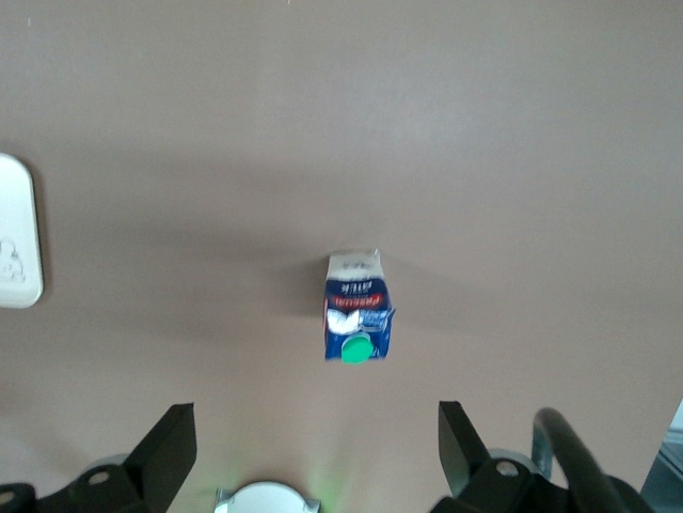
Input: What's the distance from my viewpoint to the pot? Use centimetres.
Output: I can't spot any pot.
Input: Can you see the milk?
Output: yes
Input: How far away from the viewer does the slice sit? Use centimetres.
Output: I don't see a slice.
